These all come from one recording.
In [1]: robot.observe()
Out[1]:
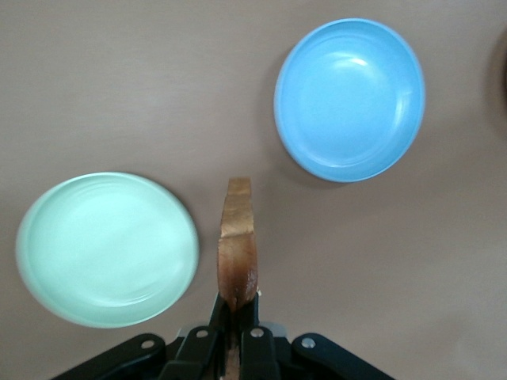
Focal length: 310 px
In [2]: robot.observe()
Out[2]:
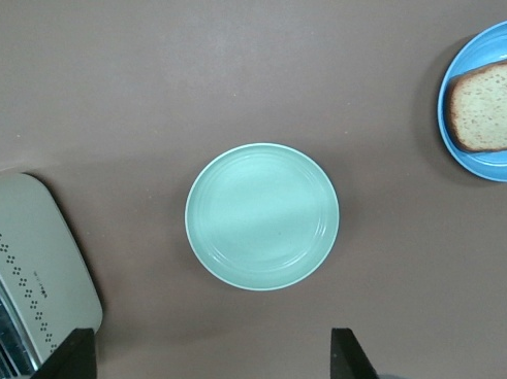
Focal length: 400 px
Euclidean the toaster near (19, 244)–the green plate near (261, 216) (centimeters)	29
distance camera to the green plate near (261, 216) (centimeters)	53
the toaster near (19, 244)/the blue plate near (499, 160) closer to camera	toaster
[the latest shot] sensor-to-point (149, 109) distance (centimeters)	51
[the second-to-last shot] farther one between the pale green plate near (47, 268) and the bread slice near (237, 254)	pale green plate
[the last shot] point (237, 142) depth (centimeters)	52
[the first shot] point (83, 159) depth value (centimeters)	37
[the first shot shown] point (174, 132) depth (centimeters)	38
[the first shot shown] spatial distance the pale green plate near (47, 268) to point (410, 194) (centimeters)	50
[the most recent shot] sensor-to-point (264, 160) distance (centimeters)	51
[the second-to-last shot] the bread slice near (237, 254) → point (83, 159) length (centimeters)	31
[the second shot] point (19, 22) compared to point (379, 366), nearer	point (19, 22)
